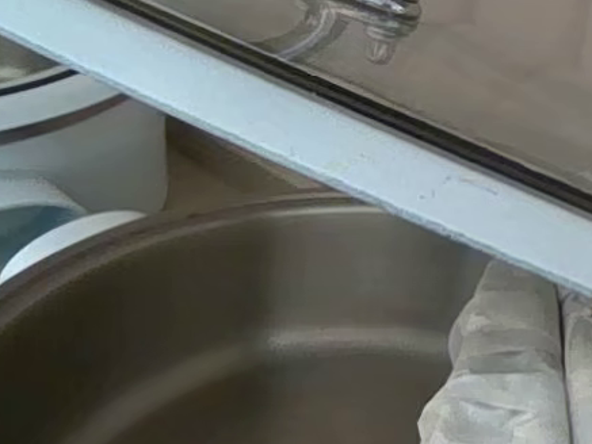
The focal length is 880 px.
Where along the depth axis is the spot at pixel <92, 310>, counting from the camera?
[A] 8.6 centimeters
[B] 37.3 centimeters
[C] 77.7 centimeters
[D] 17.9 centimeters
B
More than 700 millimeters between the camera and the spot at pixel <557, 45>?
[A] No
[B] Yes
A
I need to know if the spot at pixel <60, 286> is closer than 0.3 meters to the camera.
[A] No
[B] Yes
A
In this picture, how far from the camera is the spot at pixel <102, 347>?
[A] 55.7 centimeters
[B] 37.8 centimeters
B
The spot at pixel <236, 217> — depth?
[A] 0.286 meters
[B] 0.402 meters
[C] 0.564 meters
B
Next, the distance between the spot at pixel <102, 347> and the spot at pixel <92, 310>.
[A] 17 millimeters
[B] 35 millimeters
A
